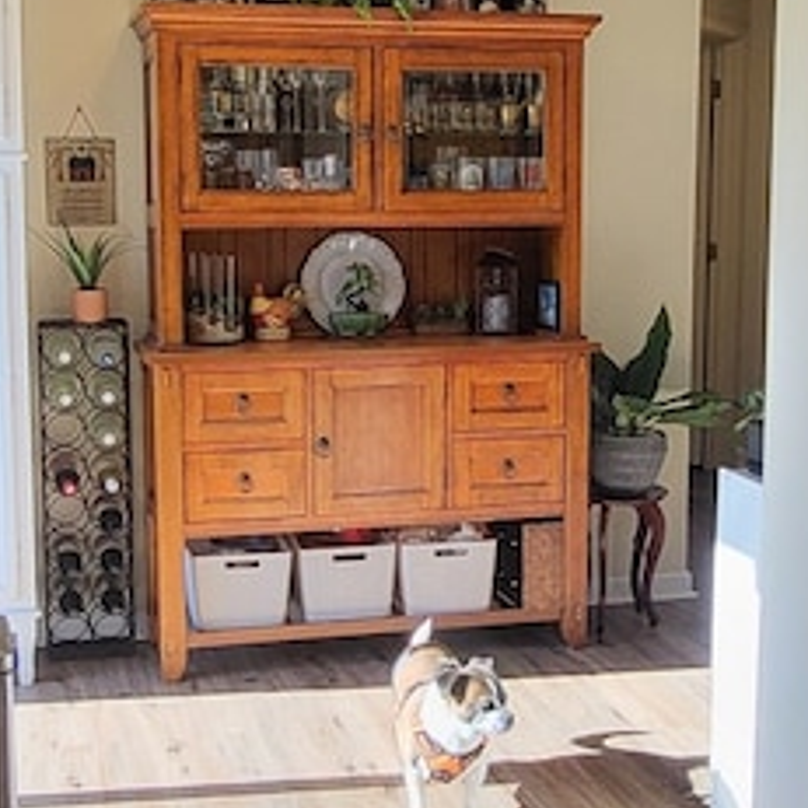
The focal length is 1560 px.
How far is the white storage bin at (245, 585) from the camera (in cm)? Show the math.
Endpoints: (185, 583), (292, 583)
Real span ≈ 30.8 cm
Apparent span = 292 - 185 = 107 px
Depth = focal length · real span / apparent span = 1560 · 30.8 / 107 = 449.0 cm
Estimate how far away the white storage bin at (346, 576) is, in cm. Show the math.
Endpoints: (295, 581), (395, 581)
Real span ≈ 29.5 cm
Apparent span = 395 - 295 = 100 px
Depth = focal length · real span / apparent span = 1560 · 29.5 / 100 = 460.2 cm
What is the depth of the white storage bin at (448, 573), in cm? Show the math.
Endpoints: (398, 573), (495, 573)
Real span ≈ 28.8 cm
Apparent span = 495 - 398 = 97 px
Depth = focal length · real span / apparent span = 1560 · 28.8 / 97 = 463.2 cm
